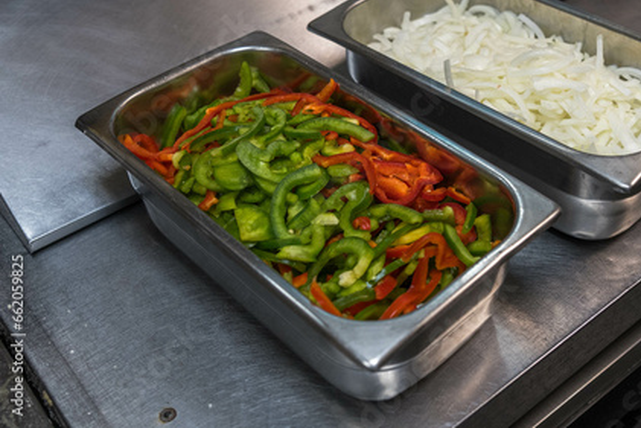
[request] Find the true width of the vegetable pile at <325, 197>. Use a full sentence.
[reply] From the image, the width of the vegetable pile at <325, 197> is estimated at 129 mm.
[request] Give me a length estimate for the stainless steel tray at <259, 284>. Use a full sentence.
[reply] The length of the stainless steel tray at <259, 284> is about 289 mm.
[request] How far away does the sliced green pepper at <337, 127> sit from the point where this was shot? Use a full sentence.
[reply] The image puts the sliced green pepper at <337, 127> at a depth of 851 mm.
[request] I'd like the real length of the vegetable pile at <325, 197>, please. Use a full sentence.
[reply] The longest visible dimension of the vegetable pile at <325, 197> is 273 mm.
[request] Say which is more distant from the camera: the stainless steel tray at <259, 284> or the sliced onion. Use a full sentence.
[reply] Of the pair the stainless steel tray at <259, 284> and the sliced onion, the one farther out is the sliced onion.
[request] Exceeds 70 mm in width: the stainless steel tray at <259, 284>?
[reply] Yep
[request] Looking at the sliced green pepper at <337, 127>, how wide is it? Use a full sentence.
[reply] The span of the sliced green pepper at <337, 127> from edge to edge is 11 mm.
